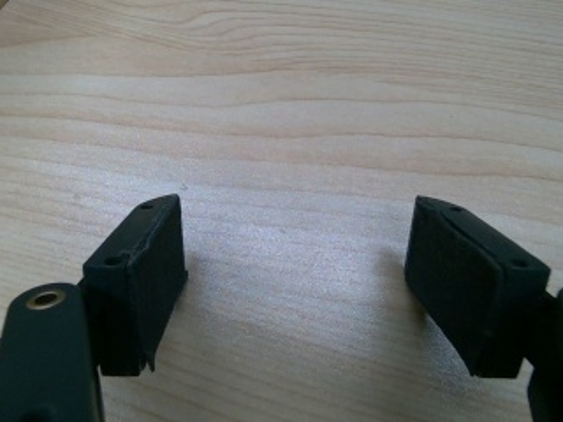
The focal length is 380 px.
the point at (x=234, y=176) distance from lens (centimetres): 12.1
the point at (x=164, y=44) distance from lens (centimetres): 15.0
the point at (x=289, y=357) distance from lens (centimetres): 9.6
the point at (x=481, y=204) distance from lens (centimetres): 12.0
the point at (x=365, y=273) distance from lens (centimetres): 10.7
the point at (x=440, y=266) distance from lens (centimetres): 8.1
